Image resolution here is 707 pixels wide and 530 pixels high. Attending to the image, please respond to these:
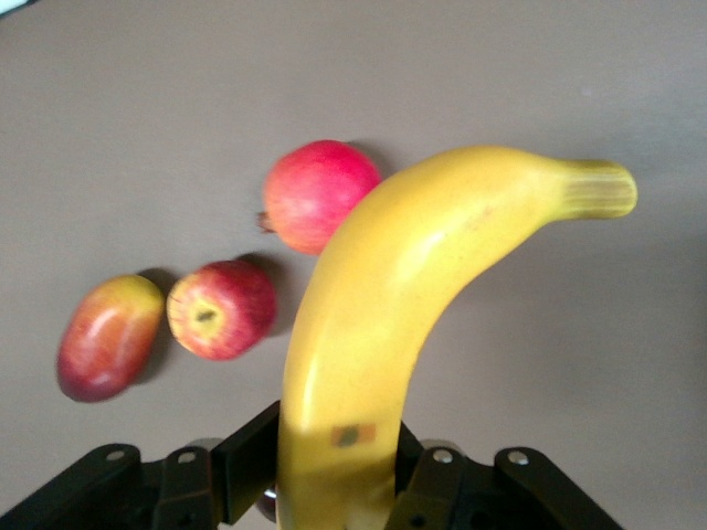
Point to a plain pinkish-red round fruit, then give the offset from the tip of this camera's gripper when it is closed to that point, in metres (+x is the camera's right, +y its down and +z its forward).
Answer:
(319, 193), offset (-0.011, -0.106, 0.084)

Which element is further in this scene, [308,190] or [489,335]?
[489,335]

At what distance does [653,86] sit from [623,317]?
5.96 inches

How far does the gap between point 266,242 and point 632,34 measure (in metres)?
0.283

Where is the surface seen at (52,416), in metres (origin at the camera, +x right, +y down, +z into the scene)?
(-0.295, 0.142, 0.410)

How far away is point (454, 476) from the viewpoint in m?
0.104

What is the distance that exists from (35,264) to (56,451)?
186 mm

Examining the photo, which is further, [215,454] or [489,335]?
[489,335]

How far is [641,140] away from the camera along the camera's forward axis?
0.275m

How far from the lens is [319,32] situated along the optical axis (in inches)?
11.89

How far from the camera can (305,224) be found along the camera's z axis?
256 mm

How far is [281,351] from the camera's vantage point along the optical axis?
35.2cm

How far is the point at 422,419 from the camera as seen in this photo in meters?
0.337

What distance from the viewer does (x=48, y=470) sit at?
1.387ft

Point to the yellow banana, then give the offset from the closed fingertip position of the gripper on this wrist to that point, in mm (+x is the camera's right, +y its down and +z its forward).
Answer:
(419, 286), offset (26, -58, -58)

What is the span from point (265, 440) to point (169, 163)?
28.3 cm

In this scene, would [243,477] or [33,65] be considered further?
[33,65]

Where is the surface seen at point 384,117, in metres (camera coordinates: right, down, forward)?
(0.020, -0.108, 0.304)

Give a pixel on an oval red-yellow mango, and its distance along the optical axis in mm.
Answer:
(107, 335), 321 mm

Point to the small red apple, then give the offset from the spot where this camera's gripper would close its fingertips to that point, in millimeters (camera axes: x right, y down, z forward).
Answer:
(221, 309), offset (-79, -36, 119)

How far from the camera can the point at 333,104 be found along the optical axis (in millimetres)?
309
